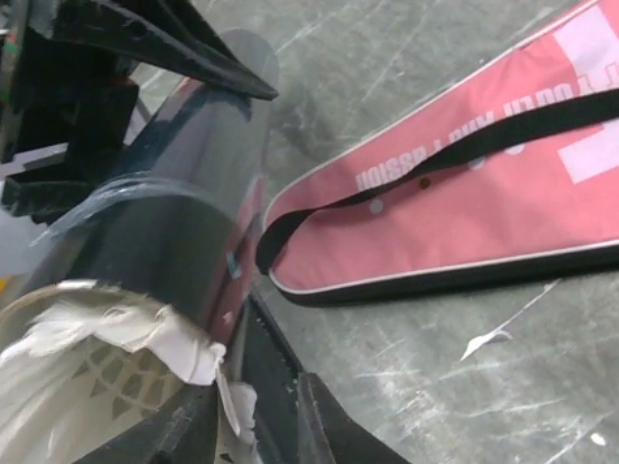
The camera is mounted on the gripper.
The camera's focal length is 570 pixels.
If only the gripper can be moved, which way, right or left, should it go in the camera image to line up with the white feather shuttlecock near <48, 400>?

left

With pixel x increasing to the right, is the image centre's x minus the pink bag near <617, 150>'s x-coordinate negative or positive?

negative

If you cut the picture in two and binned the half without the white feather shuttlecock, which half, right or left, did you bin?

right

